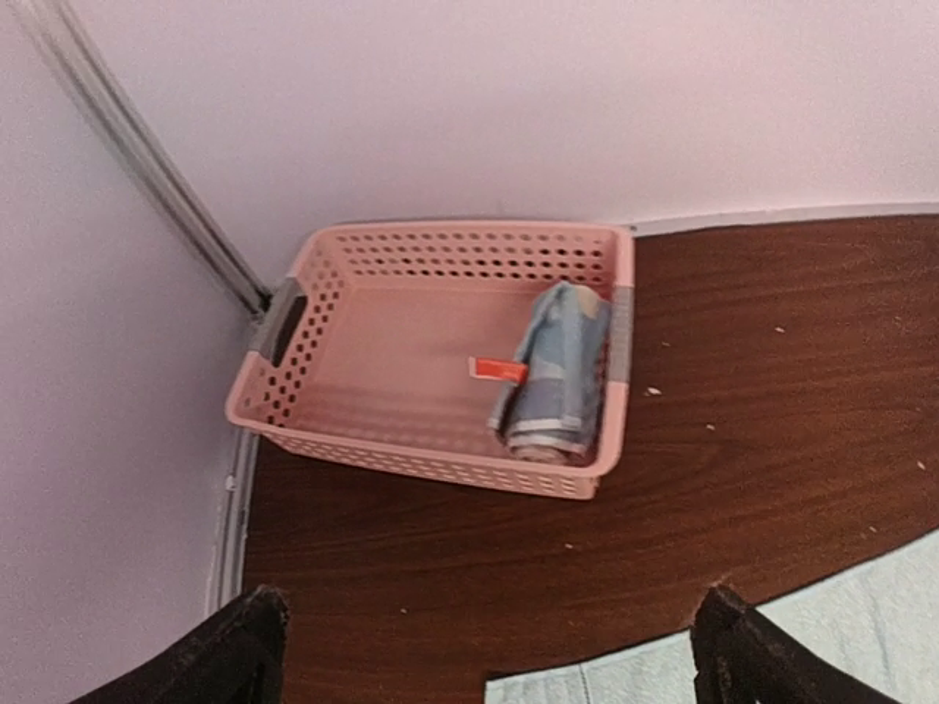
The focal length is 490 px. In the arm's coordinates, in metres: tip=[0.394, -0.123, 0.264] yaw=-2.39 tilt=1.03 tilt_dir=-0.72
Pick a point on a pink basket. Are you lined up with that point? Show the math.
Pink basket: pixel (442, 236)
Going straight down, the gripper lands at: (551, 649)
Error right in the image ≈ -0.070 m
Error up in the image ≈ 0.324 m
Image right, in the arm's axes = (cos(yaw), sin(yaw)) = (cos(-2.39), sin(-2.39)) = (-0.731, -0.683)
Image up, in the arm's axes = (-sin(yaw), cos(yaw)) = (0.683, -0.731)
Move = error right × image right + error up × image up = -0.070 × (-0.731, -0.683) + 0.324 × (0.683, -0.731) = (0.272, -0.189) m
New position = tip + move = (0.394, -0.123) + (0.272, -0.189) = (0.666, -0.312) m
Distance to move = √(0.272² + (-0.189)²) = 0.331 m
Lined up (within 0.02 m)? 0.331 ≥ 0.02, so no
